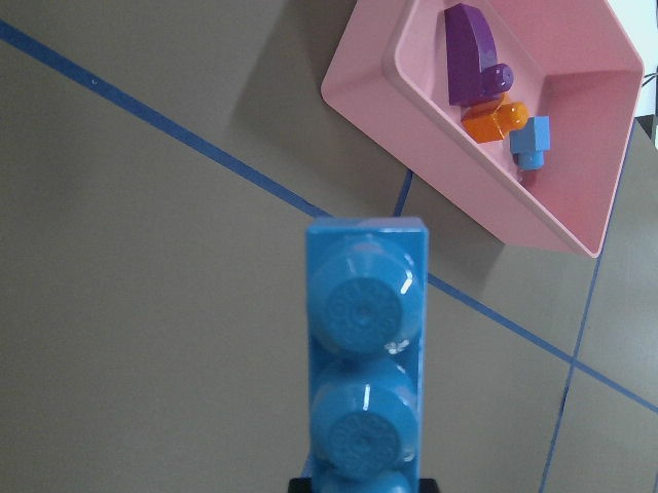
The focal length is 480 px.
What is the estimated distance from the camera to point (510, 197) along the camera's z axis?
42.5cm

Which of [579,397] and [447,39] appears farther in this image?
[579,397]

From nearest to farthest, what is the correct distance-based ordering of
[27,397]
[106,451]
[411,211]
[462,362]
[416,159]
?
1. [27,397]
2. [106,451]
3. [416,159]
4. [411,211]
5. [462,362]

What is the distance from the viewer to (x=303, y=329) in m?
0.398

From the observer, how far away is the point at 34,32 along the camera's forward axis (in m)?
0.278

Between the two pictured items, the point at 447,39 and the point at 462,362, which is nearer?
the point at 447,39

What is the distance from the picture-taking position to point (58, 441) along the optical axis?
0.961ft

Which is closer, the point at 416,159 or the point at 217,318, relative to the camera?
the point at 217,318

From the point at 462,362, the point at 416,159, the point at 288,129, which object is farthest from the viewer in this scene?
the point at 462,362

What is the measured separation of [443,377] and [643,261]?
1.659 ft

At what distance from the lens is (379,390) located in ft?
0.380

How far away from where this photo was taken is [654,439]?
0.857 m

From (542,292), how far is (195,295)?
1.499 feet

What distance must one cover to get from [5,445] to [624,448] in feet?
2.852

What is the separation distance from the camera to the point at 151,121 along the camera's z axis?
31.9 cm

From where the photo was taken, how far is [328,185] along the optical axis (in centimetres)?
40.7

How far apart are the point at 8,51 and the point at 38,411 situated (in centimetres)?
21.1

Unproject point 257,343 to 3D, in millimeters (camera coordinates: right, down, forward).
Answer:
(-56, 74, 373)

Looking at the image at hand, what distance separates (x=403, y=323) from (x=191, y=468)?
0.975 feet

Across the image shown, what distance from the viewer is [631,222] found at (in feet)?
2.490

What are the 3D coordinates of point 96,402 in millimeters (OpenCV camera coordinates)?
(-149, 98, 305)

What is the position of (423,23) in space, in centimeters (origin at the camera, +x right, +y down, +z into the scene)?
(9.1, -22.0, 46.4)

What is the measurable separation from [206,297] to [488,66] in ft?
1.124
